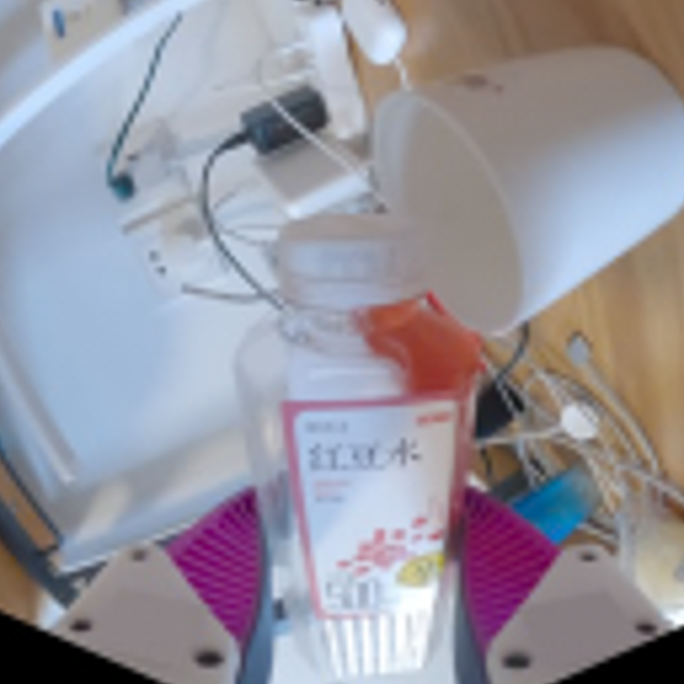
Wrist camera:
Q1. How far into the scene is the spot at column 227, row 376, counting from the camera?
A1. Looks like 488 millimeters.

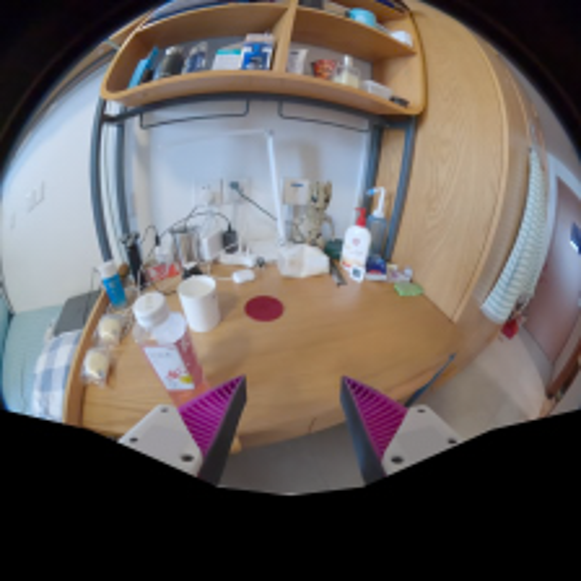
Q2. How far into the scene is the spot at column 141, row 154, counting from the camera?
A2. Looks like 476 millimeters.

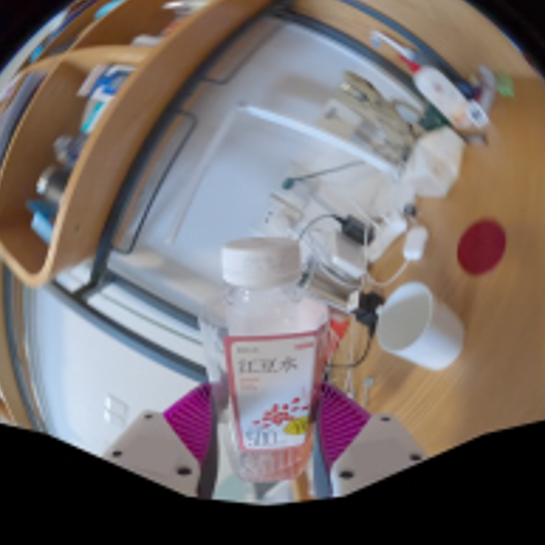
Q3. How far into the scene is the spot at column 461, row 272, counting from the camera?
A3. Looks like 252 millimeters.

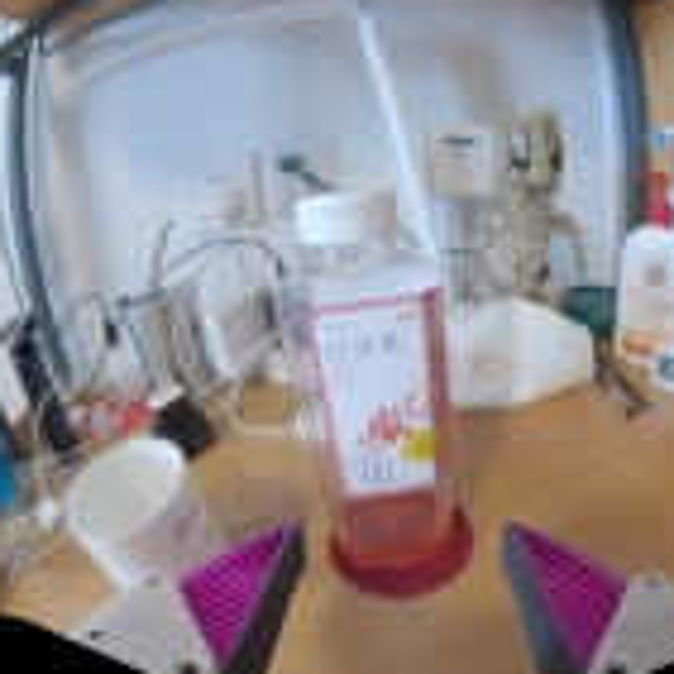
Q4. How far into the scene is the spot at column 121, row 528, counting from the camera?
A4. Looks like 197 millimeters.

